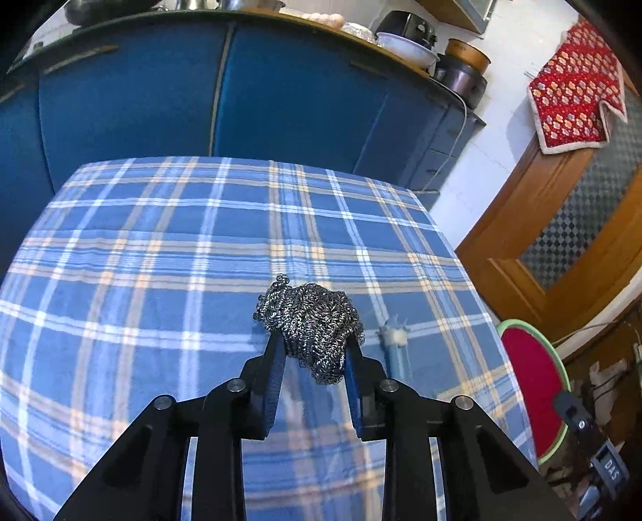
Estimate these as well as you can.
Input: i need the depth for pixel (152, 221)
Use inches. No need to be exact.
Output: ~8 inches.
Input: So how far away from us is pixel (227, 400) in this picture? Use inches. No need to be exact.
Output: ~3 inches.
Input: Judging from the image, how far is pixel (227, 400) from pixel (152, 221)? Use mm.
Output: ~207 millimeters.
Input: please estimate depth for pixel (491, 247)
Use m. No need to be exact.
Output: ~1.04 meters.
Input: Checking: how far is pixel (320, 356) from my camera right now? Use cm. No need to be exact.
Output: ~10 centimeters.
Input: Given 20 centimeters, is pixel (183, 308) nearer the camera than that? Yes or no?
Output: Yes.
